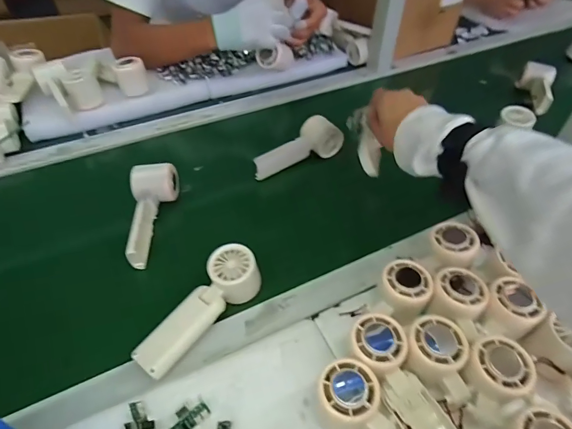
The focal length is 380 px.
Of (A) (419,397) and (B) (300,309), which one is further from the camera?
(B) (300,309)

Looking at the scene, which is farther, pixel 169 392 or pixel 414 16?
pixel 414 16

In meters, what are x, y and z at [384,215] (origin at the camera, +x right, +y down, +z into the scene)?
(0.157, 0.001, 0.604)

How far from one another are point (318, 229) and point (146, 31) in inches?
21.37

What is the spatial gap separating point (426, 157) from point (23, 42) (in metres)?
1.38

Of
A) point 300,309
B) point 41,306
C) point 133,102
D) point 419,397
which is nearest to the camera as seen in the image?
point 419,397

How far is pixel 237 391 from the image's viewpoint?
37.9 centimetres

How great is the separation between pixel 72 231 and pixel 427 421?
0.67 m

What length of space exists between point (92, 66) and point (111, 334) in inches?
20.63

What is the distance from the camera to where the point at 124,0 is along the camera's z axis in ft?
2.42

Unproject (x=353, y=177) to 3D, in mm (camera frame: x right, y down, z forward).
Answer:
(111, -60, 621)

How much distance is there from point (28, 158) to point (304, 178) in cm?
46.4

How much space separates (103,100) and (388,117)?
52.0 cm

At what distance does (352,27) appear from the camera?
0.85 meters

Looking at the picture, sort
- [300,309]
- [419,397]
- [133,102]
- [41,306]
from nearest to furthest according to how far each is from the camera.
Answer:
[419,397]
[300,309]
[41,306]
[133,102]

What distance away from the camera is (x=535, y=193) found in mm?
301

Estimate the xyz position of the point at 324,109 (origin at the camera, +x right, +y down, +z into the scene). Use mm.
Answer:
(90, -243, 876)

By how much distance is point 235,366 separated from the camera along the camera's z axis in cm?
40.3

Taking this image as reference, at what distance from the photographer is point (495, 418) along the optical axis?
1.120 ft

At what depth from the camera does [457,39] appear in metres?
0.96

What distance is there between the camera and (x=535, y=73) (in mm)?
764

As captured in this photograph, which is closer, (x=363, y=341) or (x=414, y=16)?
(x=363, y=341)

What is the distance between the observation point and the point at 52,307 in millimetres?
646
